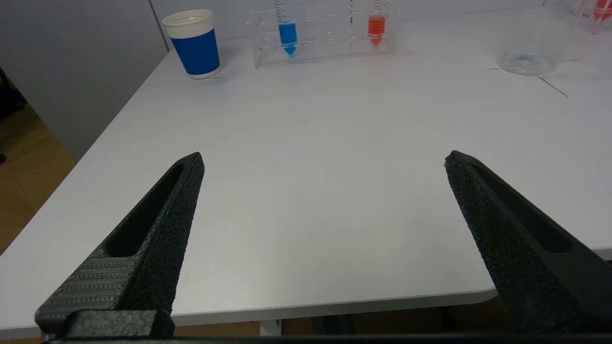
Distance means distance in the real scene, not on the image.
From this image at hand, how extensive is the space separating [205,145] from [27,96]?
0.770m

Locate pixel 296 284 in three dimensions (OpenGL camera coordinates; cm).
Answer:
(-0.5, -8.5, -22.8)

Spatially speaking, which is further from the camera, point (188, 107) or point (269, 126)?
point (188, 107)

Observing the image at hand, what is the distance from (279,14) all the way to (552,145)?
0.526m

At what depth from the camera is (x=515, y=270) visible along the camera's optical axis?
80 mm

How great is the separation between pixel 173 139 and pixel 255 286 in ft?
0.808

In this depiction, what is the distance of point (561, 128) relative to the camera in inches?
12.92

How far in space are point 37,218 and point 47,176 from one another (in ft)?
5.958

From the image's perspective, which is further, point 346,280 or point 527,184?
point 527,184

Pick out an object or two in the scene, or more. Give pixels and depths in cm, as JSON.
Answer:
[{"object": "blue tube", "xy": [288, 37], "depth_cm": 53.0}, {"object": "red tube", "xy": [376, 26], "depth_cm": 49.6}, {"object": "blue cup", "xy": [193, 44], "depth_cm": 48.5}, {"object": "table", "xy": [306, 200], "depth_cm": 29.0}]

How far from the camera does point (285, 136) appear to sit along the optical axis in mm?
372

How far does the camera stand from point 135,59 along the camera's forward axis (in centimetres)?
74.2

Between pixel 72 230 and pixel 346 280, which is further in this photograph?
pixel 72 230

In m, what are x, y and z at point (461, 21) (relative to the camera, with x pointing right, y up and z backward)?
(0.315, 0.295, -0.609)

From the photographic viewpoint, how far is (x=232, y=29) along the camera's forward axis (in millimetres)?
666

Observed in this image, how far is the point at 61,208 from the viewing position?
32.1 cm

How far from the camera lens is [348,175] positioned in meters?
0.309

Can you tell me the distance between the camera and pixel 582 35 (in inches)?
19.39
